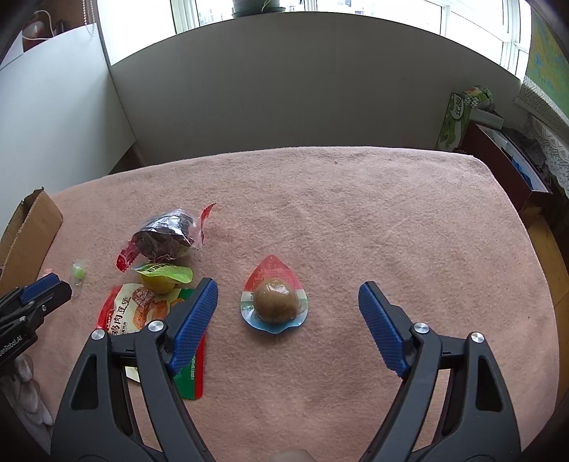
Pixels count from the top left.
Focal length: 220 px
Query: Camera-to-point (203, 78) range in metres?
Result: Roughly 0.489 meters
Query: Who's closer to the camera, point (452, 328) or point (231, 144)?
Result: Point (452, 328)
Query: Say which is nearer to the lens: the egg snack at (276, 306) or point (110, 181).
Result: The egg snack at (276, 306)
